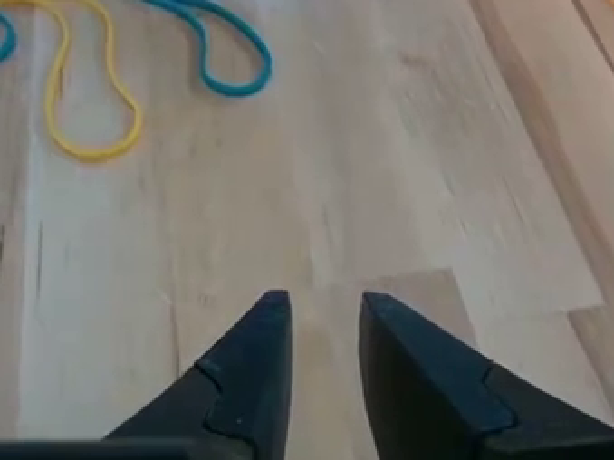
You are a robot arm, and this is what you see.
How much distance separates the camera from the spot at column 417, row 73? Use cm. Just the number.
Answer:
22.8
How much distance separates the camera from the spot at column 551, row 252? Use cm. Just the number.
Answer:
19.5
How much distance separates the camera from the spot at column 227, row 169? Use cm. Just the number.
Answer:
20.3
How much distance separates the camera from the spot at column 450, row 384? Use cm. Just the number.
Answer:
7.3
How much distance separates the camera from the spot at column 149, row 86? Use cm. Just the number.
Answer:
21.8
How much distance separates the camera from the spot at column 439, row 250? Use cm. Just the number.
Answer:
19.3
